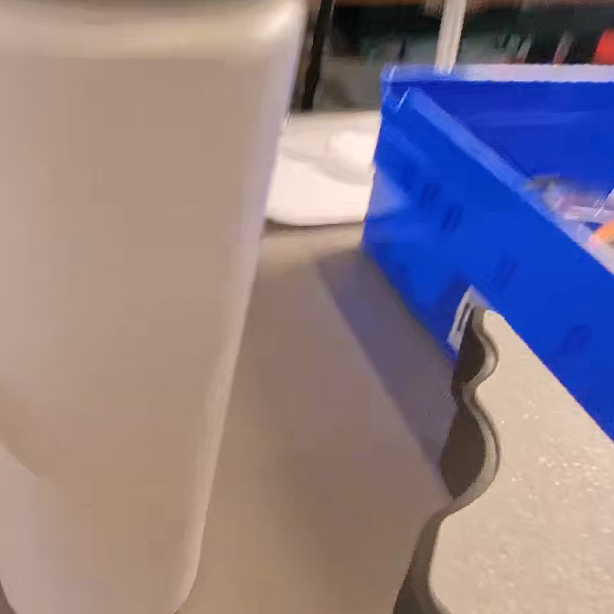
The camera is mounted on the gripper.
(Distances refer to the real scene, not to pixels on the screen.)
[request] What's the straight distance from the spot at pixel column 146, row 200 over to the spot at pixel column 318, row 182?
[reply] Around 15.4 inches.
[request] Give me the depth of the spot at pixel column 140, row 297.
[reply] It's roughly 4.6 inches from the lens.
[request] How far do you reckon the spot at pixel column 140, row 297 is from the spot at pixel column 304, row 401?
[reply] ~7.8 inches
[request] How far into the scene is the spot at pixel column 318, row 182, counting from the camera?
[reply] The camera is 19.3 inches from the spot at pixel column 318, row 182.
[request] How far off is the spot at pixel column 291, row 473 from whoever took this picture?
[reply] The camera is 10.6 inches from the spot at pixel column 291, row 473.
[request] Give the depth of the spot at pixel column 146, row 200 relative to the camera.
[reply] 4.2 inches, roughly.
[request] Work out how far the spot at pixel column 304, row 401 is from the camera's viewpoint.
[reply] Close to 12.1 inches.
